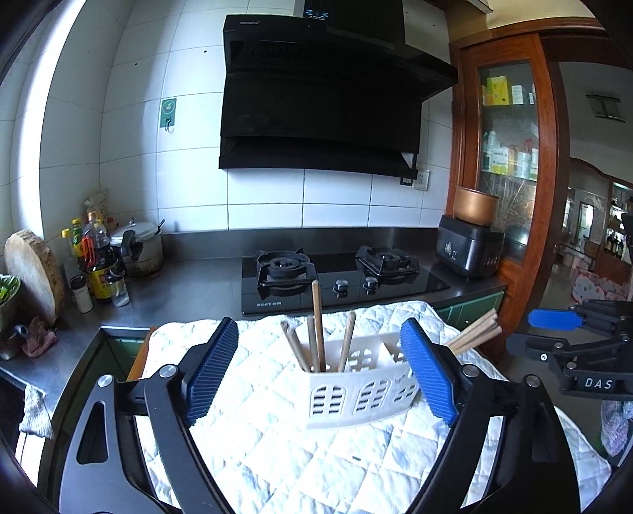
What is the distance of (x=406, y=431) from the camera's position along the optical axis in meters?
0.29

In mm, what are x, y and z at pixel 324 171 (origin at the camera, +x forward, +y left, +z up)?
(1029, -20, 369)

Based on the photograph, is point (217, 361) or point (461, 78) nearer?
point (217, 361)

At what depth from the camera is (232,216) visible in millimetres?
986

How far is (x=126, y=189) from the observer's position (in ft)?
2.60

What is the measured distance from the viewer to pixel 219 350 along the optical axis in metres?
0.10

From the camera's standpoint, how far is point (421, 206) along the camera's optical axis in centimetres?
122.9

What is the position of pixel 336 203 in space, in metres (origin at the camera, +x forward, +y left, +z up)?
(1.096, -0.076, 0.239)

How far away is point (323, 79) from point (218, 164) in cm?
53.7

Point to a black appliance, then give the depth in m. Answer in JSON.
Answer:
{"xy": [470, 248], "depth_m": 0.867}

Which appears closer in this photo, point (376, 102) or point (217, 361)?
point (217, 361)

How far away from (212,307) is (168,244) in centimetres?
47.3

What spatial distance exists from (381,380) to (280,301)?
0.47 m

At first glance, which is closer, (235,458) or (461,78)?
(235,458)

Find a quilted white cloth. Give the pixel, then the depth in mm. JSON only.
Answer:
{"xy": [276, 454], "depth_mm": 254}

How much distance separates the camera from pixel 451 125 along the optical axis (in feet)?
3.65

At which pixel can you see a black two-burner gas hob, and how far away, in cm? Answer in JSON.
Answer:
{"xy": [336, 272], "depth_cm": 92.4}

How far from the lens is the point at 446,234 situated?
0.98 metres

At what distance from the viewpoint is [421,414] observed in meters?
0.32

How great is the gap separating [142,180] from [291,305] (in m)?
0.83

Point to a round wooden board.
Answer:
(33, 269)

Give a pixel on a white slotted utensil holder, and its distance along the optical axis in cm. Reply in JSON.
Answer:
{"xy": [358, 386], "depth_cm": 26.9}
